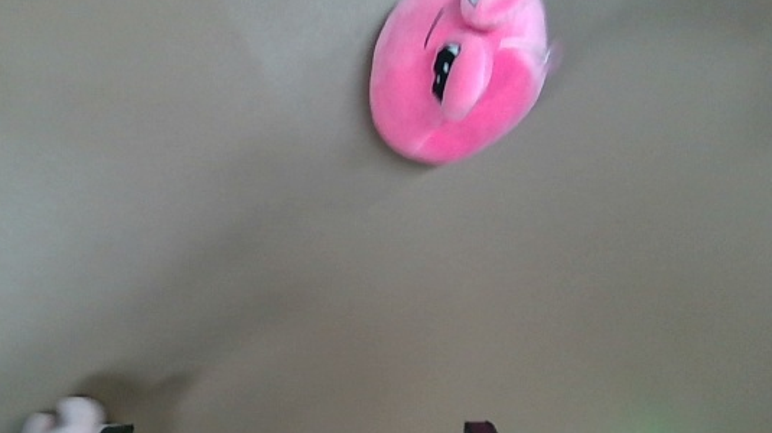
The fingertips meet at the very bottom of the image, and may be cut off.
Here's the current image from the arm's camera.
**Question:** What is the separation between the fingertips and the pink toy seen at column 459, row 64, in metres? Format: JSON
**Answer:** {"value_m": 0.330}

